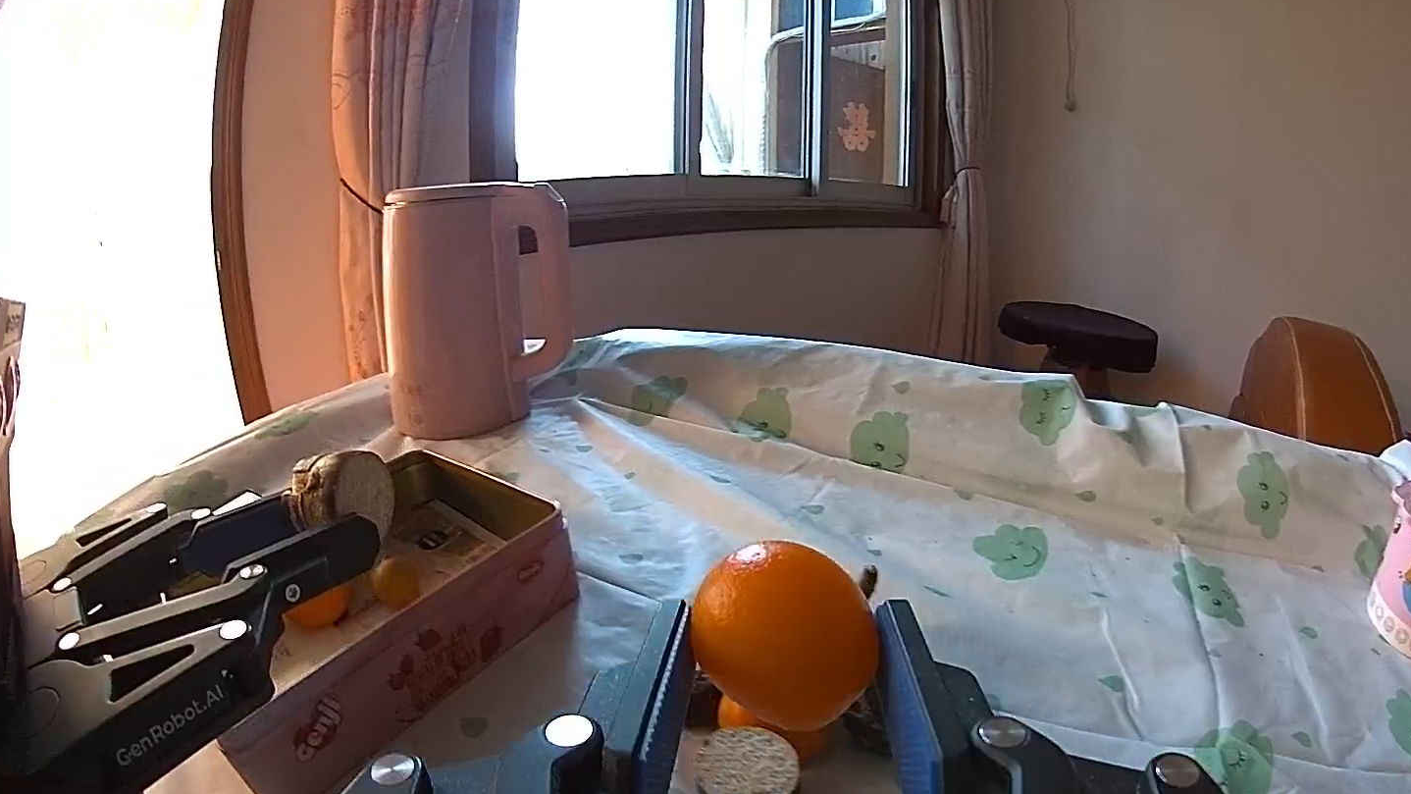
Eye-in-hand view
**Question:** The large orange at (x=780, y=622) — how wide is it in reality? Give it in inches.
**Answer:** 1.4 in

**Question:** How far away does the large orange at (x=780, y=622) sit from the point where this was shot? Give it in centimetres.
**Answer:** 10.2 cm

